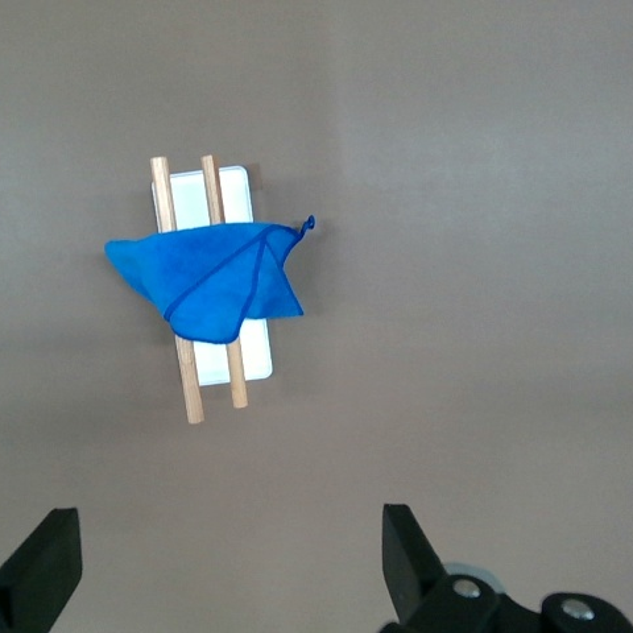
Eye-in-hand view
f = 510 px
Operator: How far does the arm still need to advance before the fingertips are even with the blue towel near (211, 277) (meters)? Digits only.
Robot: 0.29
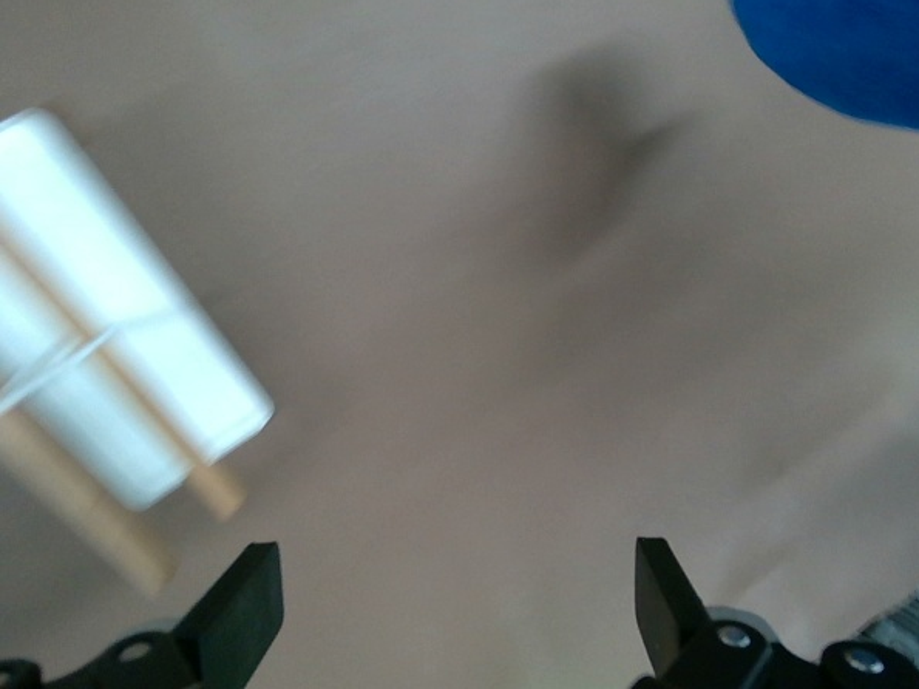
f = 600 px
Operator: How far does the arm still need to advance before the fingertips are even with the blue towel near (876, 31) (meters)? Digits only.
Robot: 0.16
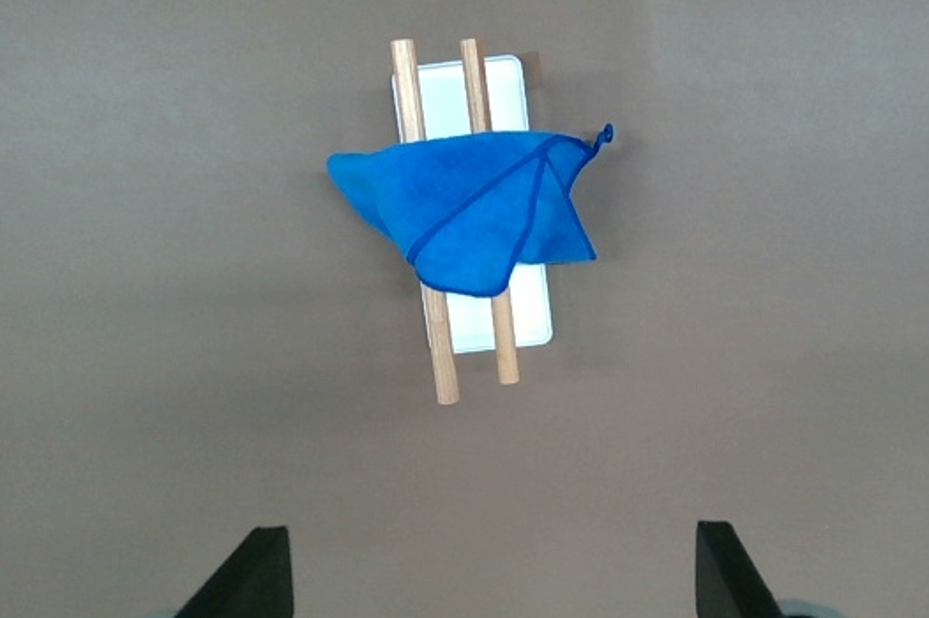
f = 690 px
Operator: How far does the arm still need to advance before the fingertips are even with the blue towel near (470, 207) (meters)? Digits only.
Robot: 0.28
